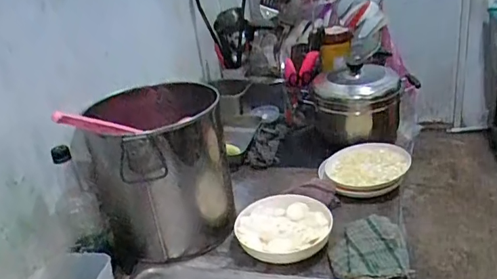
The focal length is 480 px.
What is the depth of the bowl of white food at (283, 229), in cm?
91.6
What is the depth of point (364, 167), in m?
1.01
